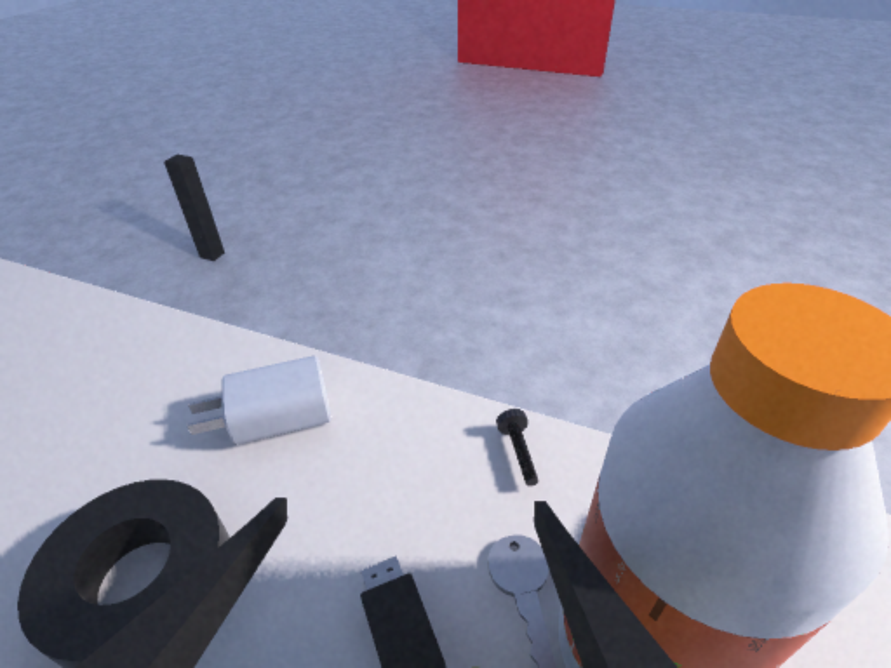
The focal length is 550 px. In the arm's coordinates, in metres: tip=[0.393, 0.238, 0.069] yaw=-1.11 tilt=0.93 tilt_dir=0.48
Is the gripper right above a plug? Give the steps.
Plug: pixel (399, 618)
Where the gripper would land if it went straight down: (420, 595)
Gap right in the image ≈ -0.007 m
Gap up in the image ≈ -0.011 m
Image right, in the arm's axes = (cos(yaw), sin(yaw)) = (cos(-1.11), sin(-1.11)) = (0.445, -0.896)
Image up, in the arm's axes = (-sin(yaw), cos(yaw)) = (0.896, 0.445)
Move = gap right × image right + gap up × image up = -0.007 × (0.445, -0.896) + (-0.011) × (0.896, 0.445) = (-0.013, 0.001) m
Goal = tip + move = (0.393, 0.238) + (-0.013, 0.001) = (0.380, 0.239) m
Distance to move = √((-0.013)² + 0.001²) = 0.013 m
Lined up (within 0.02 m)? 0.013 < 0.02, so yes
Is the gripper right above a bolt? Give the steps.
Bolt: pixel (514, 430)
Where the gripper would land if it went straight down: (420, 595)
Gap right in the image ≈ 0.040 m
Gap up in the image ≈ 0.069 m
Image right, in the arm's axes = (cos(yaw), sin(yaw)) = (cos(-1.11), sin(-1.11)) = (0.445, -0.896)
Image up, in the arm's axes = (-sin(yaw), cos(yaw)) = (0.896, 0.445)
Move = gap right × image right + gap up × image up = 0.040 × (0.445, -0.896) + 0.069 × (0.896, 0.445) = (0.080, -0.005) m
Goal = tip + move = (0.393, 0.238) + (0.080, -0.005) = (0.473, 0.233) m
Distance to move = √(0.080² + (-0.005)²) = 0.080 m
Lined up (within 0.02 m)? 0.080 ≥ 0.02, so no
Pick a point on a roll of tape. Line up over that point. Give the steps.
Roll of tape: pixel (98, 550)
Where the gripper would land if it went straight down: (420, 595)
Gap right in the image ≈ -0.120 m
Gap up in the image ≈ 0.012 m
Image right, in the arm's axes = (cos(yaw), sin(yaw)) = (cos(-1.11), sin(-1.11)) = (0.445, -0.896)
Image up, in the arm's axes = (-sin(yaw), cos(yaw)) = (0.896, 0.445)
Move = gap right × image right + gap up × image up = -0.120 × (0.445, -0.896) + 0.012 × (0.896, 0.445) = (-0.043, 0.113) m
Goal = tip + move = (0.393, 0.238) + (-0.043, 0.113) = (0.350, 0.351) m
Distance to move = √((-0.043)² + 0.113²) = 0.121 m
Lined up already (within 0.02 m)? 0.121 ≥ 0.02, so no
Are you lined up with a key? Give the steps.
Key: pixel (524, 587)
Where the gripper would land if it went straight down: (420, 595)
Gap right in the image ≈ 0.039 m
Gap up in the image ≈ 0.002 m
Image right, in the arm's axes = (cos(yaw), sin(yaw)) = (cos(-1.11), sin(-1.11)) = (0.445, -0.896)
Image up, in the arm's axes = (-sin(yaw), cos(yaw)) = (0.896, 0.445)
Move = gap right × image right + gap up × image up = 0.039 × (0.445, -0.896) + 0.002 × (0.896, 0.445) = (0.019, -0.034) m
Goal = tip + move = (0.393, 0.238) + (0.019, -0.034) = (0.412, 0.204) m
Distance to move = √(0.019² + (-0.034)²) = 0.039 m
Lined up (within 0.02 m)? 0.039 ≥ 0.02, so no
